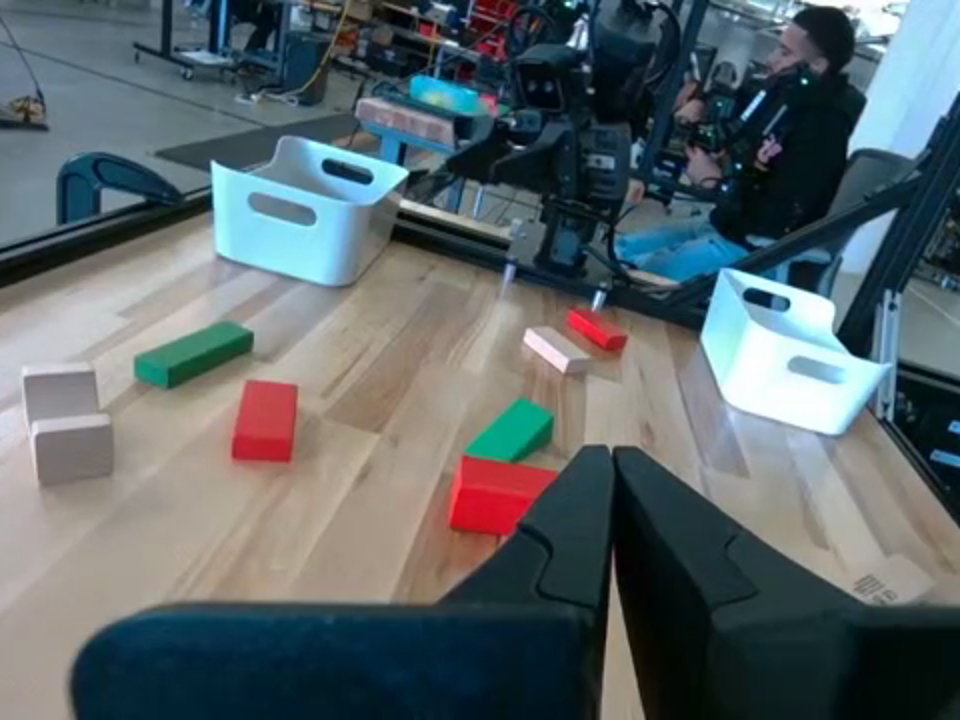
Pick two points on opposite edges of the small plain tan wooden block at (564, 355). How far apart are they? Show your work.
Actual size ≈ 6.7 cm
Endpoints: (528, 328), (584, 370)
Size in the image = √((584 - 528)² + (370 - 328)²) = 70 px
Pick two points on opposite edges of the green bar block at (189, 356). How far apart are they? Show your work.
Actual size ≈ 7.5 cm
Endpoints: (139, 377), (250, 333)
Size in the image = √((250 - 139)² + (377 - 333)²) = 119 px
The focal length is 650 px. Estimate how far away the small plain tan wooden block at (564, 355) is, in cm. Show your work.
Distance = focal length · actual size / size in the image = 650 · 6.7 / 70 = 62.2 cm
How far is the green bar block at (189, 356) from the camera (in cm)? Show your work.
Distance = focal length · actual size / size in the image = 650 · 7.5 / 119 = 41.0 cm
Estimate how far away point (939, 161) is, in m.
0.663
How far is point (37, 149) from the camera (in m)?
3.197
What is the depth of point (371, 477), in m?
0.374
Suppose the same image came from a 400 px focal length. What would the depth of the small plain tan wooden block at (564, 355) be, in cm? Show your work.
Distance = focal length · actual size / size in the image = 400 · 6.7 / 70 = 38.3 cm
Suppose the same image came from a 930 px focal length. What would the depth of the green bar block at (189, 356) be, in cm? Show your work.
Distance = focal length · actual size / size in the image = 930 · 7.5 / 119 = 58.6 cm
